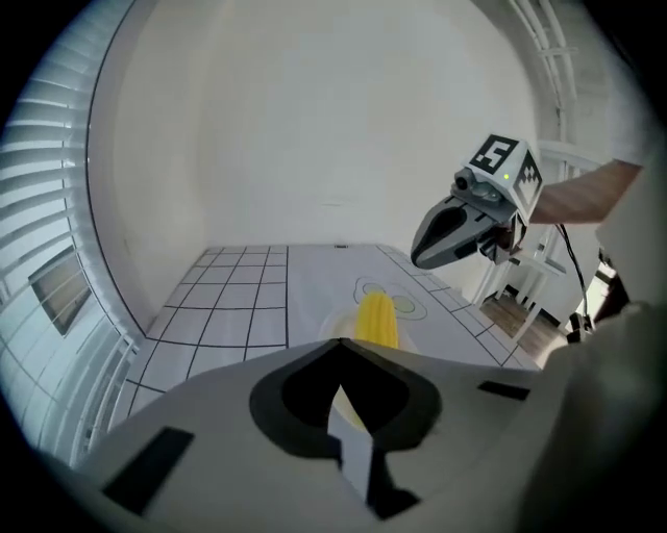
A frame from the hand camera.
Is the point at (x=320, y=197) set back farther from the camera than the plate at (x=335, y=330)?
Yes.
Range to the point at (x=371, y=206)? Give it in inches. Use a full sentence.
The estimated depth of the point at (x=371, y=206) from the camera is 18.8 inches.
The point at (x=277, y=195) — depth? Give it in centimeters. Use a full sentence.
The point at (x=277, y=195) is at a depth of 38.5 centimeters.
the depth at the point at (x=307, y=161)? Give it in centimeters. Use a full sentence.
From the lens, the point at (x=307, y=161) is about 36.5 centimeters away.
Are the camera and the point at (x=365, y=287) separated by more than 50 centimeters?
No.
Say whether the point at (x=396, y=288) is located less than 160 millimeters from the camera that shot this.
No.
